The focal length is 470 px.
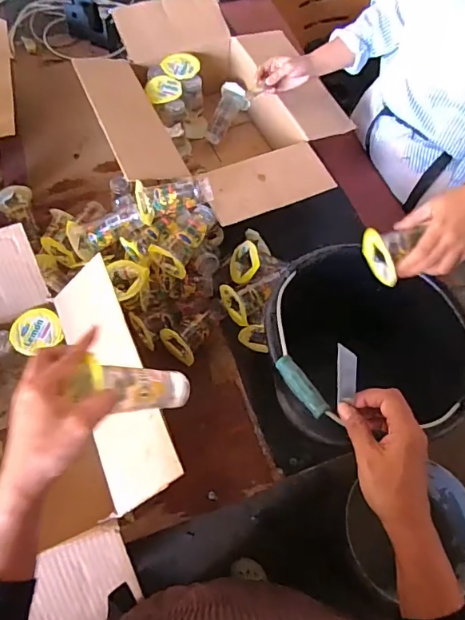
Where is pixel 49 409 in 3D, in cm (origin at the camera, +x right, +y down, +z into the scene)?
(-15.4, 8.4, 39.5)

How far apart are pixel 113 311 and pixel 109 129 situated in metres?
0.38

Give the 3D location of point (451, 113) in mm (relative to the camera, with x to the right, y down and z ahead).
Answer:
(374, -336, 797)

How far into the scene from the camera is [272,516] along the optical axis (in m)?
1.32

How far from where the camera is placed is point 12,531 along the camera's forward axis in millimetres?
369

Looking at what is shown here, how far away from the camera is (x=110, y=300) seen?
0.64 metres

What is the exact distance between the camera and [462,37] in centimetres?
72.1

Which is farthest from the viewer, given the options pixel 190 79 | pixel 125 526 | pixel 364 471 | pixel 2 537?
pixel 190 79

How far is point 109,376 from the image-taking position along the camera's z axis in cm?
46.3

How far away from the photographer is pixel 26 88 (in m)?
1.12

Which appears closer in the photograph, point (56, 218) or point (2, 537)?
point (2, 537)

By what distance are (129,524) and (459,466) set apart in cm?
126.1

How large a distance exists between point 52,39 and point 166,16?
343 millimetres

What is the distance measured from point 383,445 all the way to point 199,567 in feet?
3.59

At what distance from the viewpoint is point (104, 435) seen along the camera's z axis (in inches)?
23.82

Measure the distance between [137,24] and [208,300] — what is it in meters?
0.62

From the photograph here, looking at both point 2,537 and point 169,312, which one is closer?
point 2,537

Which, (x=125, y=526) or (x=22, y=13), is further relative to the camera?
(x=22, y=13)

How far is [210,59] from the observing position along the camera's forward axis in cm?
102.9

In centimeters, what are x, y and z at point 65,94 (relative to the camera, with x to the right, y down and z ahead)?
(-39.4, -51.0, 110.5)

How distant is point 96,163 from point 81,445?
30.33 inches

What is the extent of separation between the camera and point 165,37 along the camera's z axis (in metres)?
0.99

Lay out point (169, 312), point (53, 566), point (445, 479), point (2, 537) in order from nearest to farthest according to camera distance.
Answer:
point (2, 537)
point (53, 566)
point (169, 312)
point (445, 479)
